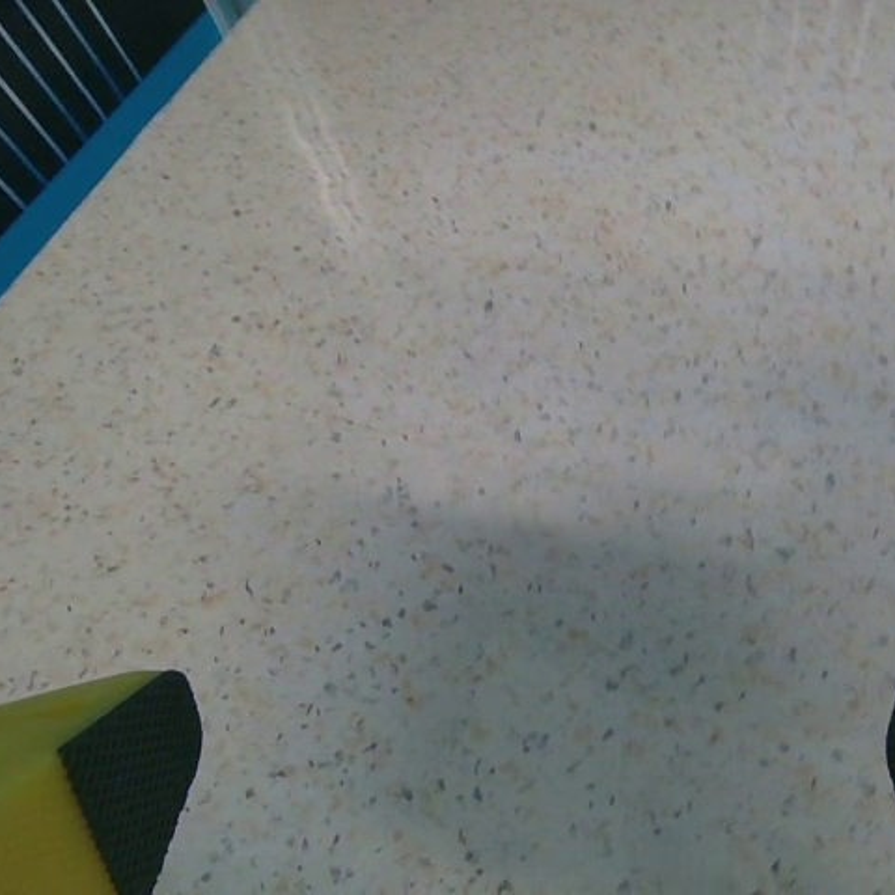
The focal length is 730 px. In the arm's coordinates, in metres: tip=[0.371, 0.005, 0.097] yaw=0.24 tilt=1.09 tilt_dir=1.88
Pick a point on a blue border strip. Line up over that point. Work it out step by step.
Blue border strip: pixel (66, 176)
Going straight down, the gripper lands at: (594, 816)
Error right in the picture ≈ -0.266 m
Error up in the picture ≈ 0.305 m
Picture right, in the arm's axes = (cos(yaw), sin(yaw)) = (cos(0.24), sin(0.24)) = (0.971, 0.238)
Picture up, in the arm's axes = (-sin(yaw), cos(yaw)) = (-0.238, 0.971)
Move = error right × picture right + error up × picture up = -0.266 × (0.971, 0.238) + 0.305 × (-0.238, 0.971) = (-0.331, 0.233) m
Goal = tip + move = (0.371, 0.005) + (-0.331, 0.233) = (0.040, 0.238) m
Distance to move = √((-0.331)² + 0.233²) = 0.405 m
Lined up already (within 0.02 m)? 0.405 ≥ 0.02, so no
